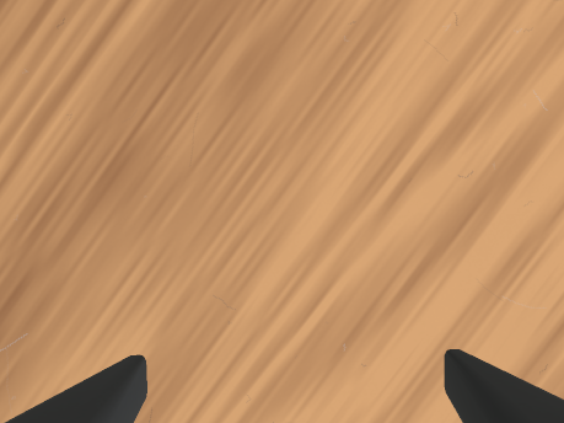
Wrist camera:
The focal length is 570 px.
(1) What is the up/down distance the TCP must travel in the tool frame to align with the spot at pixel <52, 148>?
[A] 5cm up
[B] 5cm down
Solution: A
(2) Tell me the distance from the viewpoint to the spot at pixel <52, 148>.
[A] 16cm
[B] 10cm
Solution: A
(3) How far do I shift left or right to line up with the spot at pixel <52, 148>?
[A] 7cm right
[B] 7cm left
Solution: B
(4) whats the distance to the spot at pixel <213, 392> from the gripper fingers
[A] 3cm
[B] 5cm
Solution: B
